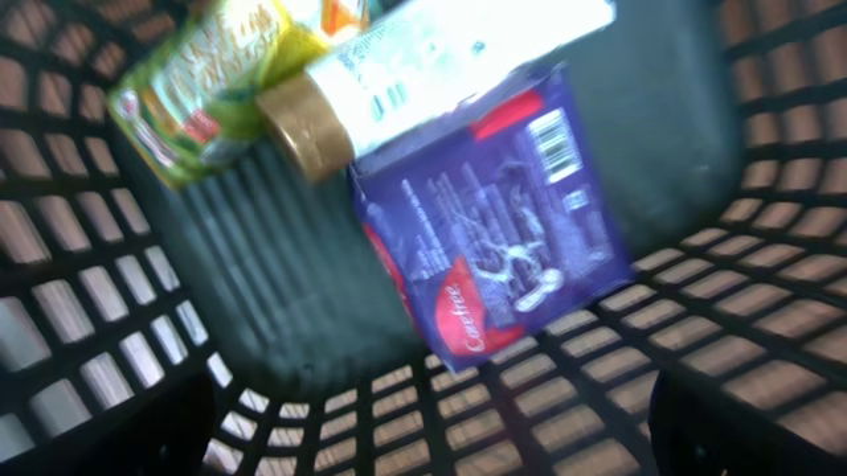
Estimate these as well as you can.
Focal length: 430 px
**Question:** How far is the green packet from the tool's pointing line, up or down, in the wrist camera image?
**Answer:** Up by 0.039 meters.

**Question:** From this vantage point, how far off is the purple pack?
**Answer:** 0.213 meters.

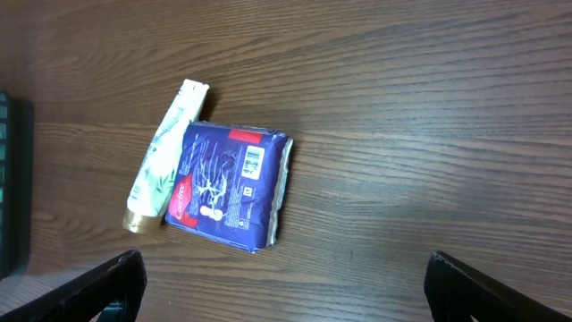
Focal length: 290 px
**Question:** From this vantage point, how far off is the purple pack?
**Answer:** 0.306 meters.

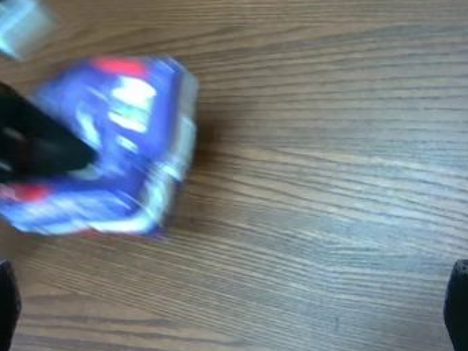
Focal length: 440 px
**Question:** From this vantage point, how far off is the purple pack?
**Answer:** 0.315 meters.

